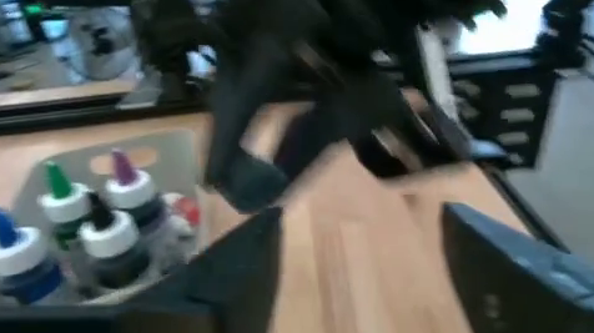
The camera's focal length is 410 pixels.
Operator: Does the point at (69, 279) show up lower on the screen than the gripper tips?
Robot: Yes.
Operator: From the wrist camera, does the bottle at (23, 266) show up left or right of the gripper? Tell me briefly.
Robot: That's left.
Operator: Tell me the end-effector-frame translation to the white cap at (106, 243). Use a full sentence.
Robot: It's 0.138 meters to the left, 0.081 meters down and 0.106 meters forward.
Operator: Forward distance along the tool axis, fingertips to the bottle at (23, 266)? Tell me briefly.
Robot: Still 0.098 meters.
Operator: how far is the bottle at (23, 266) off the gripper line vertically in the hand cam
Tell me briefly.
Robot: 0.091 meters down relative to the gripper axis.
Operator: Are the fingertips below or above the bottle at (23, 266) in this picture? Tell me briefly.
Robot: In the picture, the fingertips are above the bottle at (23, 266).
